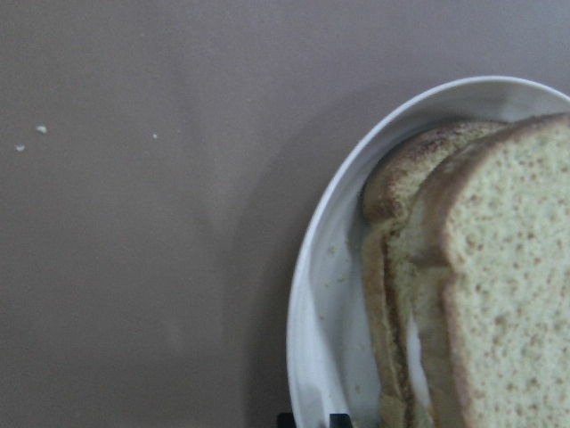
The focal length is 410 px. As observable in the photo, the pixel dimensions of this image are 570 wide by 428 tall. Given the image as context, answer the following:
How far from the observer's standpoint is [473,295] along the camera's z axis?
0.120 m

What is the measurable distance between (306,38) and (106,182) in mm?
96

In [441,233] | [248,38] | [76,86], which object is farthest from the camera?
[248,38]

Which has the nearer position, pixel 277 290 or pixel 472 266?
pixel 472 266

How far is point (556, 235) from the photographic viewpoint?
0.424ft

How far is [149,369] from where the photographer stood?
145 millimetres

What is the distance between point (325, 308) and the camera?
0.163 meters

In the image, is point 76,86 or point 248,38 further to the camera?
point 248,38

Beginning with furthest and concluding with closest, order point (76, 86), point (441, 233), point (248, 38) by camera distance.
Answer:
point (248, 38) → point (76, 86) → point (441, 233)

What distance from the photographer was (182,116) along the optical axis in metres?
0.152

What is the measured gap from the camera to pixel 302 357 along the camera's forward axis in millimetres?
155

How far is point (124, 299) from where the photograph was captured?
0.143 meters

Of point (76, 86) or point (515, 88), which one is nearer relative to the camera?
point (76, 86)

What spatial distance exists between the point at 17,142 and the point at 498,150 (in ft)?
0.494

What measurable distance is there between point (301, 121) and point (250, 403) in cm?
11.1

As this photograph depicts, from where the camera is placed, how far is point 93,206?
0.141m

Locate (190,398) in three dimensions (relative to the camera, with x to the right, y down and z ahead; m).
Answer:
(-0.034, 0.065, 0.149)

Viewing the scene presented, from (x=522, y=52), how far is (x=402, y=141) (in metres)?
0.100

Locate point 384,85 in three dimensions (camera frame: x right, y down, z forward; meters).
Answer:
(0.043, -0.057, 0.180)

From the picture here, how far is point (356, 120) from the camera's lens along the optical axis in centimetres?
17.5

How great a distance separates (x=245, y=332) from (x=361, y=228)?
2.40 inches

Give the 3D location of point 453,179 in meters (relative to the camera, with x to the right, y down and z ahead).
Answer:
(0.049, -0.011, 0.120)

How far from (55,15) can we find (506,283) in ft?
0.555
